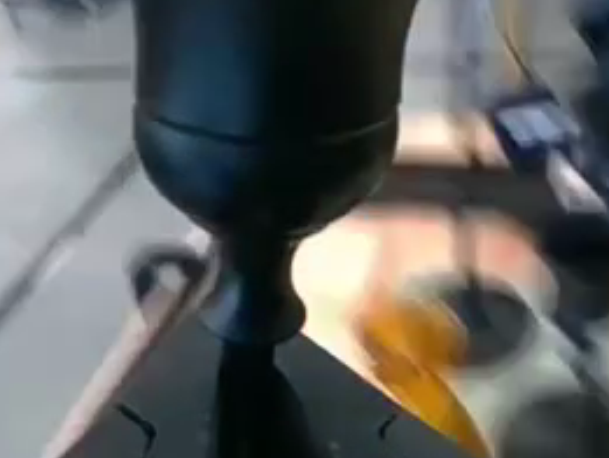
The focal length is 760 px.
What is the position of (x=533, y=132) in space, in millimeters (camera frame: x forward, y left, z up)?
(569, -157, 69)

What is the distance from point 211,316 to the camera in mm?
96

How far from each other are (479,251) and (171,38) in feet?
2.255

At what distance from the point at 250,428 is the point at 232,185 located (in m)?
0.032

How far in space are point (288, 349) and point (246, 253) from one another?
0.013 metres

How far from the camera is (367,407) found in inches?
3.07

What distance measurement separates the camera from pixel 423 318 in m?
0.307

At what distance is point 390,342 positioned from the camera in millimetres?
304

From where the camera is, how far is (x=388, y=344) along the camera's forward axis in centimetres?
30.5

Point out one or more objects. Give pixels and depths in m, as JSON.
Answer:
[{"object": "black candle stick holder", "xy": [276, 66], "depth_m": 0.075}]

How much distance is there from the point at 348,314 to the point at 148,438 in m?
0.617

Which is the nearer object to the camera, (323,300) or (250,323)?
(250,323)

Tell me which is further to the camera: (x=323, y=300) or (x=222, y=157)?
(x=323, y=300)

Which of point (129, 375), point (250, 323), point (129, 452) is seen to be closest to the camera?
point (129, 452)

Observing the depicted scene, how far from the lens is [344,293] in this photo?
705mm

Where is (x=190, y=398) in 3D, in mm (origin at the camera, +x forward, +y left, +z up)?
(77, 12, -17)

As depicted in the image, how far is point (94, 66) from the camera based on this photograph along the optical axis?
11.468 ft

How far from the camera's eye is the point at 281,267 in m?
0.091
